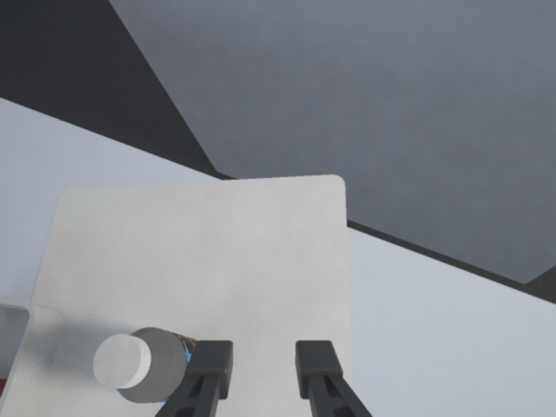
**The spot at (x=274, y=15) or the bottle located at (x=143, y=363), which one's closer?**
The bottle located at (x=143, y=363).

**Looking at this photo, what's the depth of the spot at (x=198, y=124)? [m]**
1.200 meters.

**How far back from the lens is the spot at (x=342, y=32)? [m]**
0.638 meters.

